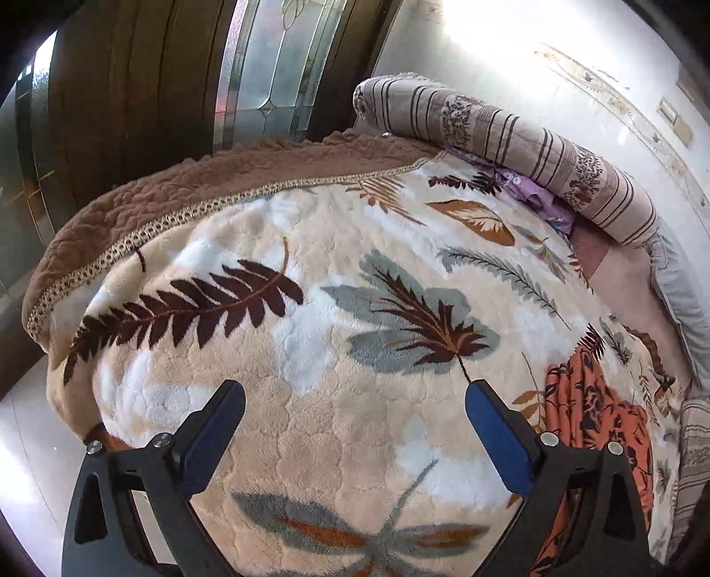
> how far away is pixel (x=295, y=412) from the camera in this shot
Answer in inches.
5.6 in
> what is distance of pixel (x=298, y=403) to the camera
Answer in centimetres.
14.6 cm
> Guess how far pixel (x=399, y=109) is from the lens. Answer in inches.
18.7 in
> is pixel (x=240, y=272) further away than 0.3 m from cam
no
